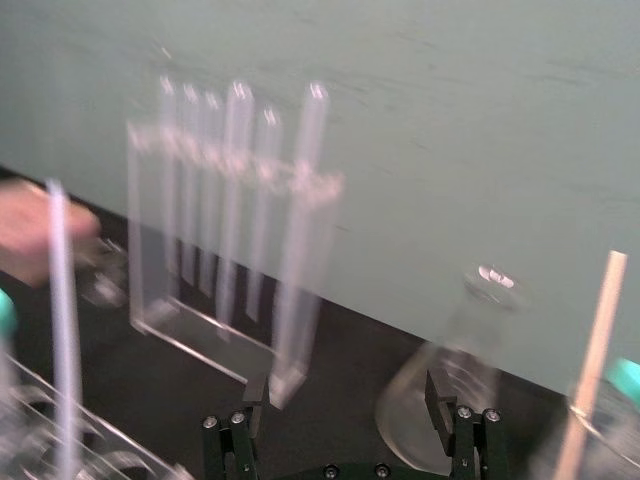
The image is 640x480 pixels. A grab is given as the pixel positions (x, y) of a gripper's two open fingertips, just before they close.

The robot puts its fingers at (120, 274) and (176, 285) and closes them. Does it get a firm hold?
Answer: No

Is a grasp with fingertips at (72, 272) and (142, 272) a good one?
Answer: Yes

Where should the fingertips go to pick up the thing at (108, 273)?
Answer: [[78, 272], [134, 284]]

